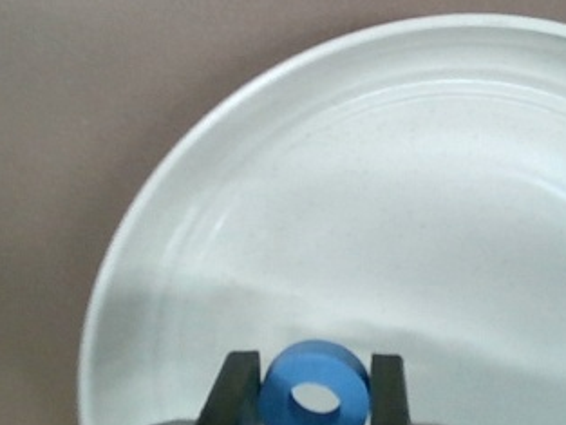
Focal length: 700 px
What's the distance from my viewpoint to the beige plate near <505, 178>? Tell me briefly. Answer: The distance between the lens and the beige plate near <505, 178> is 18.9cm.
